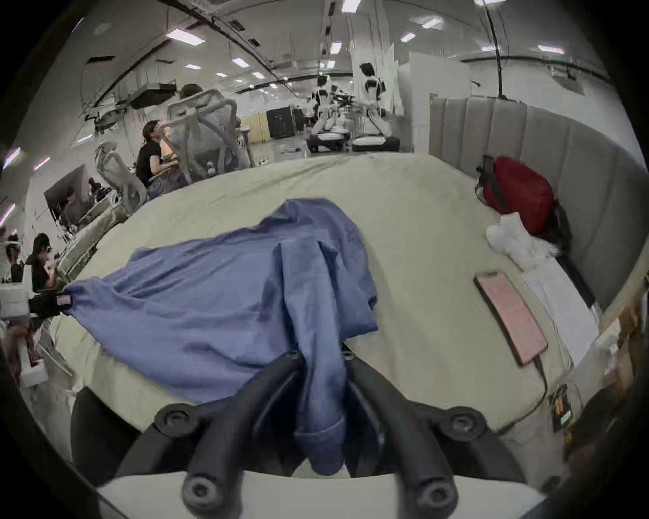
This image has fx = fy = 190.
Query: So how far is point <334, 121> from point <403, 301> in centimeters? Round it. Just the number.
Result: 375
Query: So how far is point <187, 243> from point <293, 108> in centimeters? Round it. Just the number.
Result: 718
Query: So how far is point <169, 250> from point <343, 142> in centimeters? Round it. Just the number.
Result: 355
